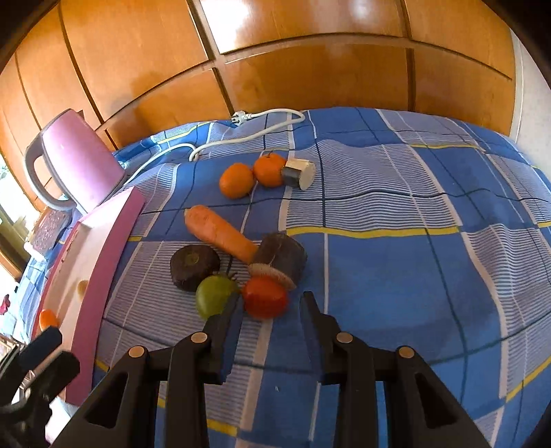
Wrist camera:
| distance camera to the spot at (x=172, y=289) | 16.8 centimetres |
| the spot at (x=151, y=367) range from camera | 6.0 centimetres |
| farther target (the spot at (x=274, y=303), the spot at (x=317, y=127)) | The spot at (x=317, y=127) |
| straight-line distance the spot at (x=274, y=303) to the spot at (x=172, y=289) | 10.0 centimetres |
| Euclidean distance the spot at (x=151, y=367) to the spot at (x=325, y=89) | 45.7 centimetres |
